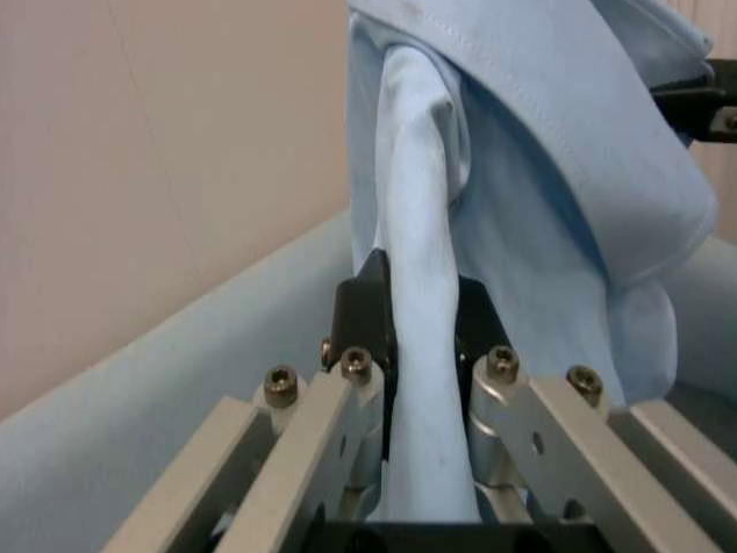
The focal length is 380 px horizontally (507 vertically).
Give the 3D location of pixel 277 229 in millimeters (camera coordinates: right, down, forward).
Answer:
(-153, -59, 632)

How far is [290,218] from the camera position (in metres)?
0.646

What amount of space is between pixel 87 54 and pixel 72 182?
4.49 inches

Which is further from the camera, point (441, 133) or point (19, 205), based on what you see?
point (19, 205)

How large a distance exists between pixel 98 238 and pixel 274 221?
9.69 inches

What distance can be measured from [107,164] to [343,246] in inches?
12.76

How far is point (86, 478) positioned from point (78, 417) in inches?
1.93

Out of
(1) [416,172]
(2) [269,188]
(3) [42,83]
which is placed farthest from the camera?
(2) [269,188]

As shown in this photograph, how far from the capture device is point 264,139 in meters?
0.597

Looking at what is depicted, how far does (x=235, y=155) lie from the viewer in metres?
0.569

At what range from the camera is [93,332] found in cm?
48.4

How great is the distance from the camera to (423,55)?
0.461 ft

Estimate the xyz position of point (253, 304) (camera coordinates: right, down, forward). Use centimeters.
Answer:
(-15.7, 2.9, 51.6)

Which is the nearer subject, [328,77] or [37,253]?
[37,253]

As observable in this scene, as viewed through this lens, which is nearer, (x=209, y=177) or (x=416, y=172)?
(x=416, y=172)

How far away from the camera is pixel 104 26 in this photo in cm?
43.8

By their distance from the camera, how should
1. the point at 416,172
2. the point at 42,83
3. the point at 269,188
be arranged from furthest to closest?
1. the point at 269,188
2. the point at 42,83
3. the point at 416,172

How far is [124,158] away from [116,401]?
227 mm

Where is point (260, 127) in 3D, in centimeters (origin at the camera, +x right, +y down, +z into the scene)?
(-16.9, -17.6, 58.9)

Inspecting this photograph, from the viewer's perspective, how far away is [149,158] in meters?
0.493

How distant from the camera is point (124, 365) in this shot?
442 mm

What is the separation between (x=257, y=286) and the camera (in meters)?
0.531

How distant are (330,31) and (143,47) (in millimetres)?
298
